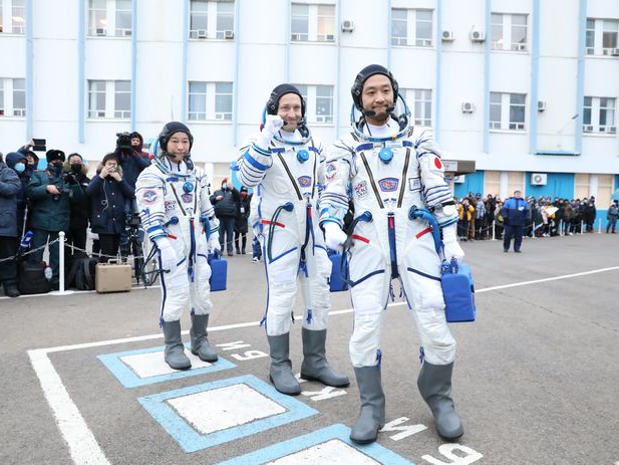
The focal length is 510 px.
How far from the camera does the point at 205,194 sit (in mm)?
5216

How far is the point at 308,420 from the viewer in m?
3.58

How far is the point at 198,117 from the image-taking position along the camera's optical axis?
23.9 m

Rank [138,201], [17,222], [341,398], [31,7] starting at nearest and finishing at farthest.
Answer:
[341,398]
[138,201]
[17,222]
[31,7]

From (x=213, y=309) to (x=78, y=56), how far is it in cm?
1998

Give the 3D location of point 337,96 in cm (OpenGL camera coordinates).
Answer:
(132, 636, -2393)

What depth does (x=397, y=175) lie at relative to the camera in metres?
3.44

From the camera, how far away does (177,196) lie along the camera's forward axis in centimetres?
488

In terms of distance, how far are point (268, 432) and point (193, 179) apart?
2628mm

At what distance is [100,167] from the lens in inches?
344

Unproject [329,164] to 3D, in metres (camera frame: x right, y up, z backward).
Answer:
(0.14, 0.48, -3.57)

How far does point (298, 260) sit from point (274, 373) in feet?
3.17

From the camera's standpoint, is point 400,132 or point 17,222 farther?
point 17,222

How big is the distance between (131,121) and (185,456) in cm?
2220

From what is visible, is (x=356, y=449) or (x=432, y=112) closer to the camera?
(x=356, y=449)

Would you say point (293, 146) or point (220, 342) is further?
point (220, 342)

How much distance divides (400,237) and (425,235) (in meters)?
0.18

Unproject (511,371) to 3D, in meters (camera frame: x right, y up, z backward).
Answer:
(1.85, -1.27, -4.65)

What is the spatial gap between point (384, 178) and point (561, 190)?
88.0ft

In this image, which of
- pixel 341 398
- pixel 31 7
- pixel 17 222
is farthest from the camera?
pixel 31 7

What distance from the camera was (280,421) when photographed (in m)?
3.55

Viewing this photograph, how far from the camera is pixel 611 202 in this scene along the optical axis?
27429 millimetres

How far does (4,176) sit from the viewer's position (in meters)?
8.03
